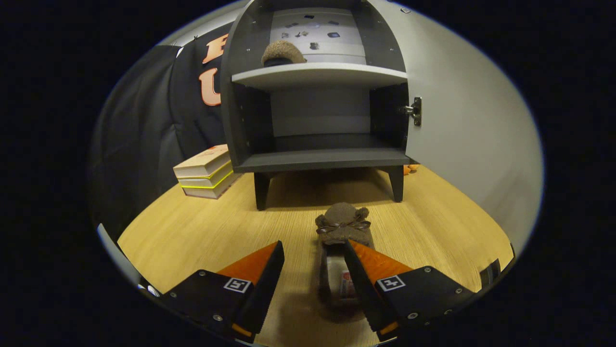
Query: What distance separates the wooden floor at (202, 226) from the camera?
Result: 11.0 in
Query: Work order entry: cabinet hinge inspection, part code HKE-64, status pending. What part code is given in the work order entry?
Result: The part code given is HKE-64.
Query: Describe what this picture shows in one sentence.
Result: A gripper with black and orange jaws reaches toward a fuzzy brown item with small ears on a light wood surface, in front of a dark open cabinet on legs with another brown item on its shelf.
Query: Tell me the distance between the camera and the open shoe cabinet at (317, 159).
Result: 10.5 in
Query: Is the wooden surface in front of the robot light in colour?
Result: Yes, the wooden surface is a light tan colour.
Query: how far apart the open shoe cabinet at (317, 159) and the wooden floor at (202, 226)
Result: 12.0 in
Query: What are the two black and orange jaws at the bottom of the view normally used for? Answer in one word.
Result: Gripping
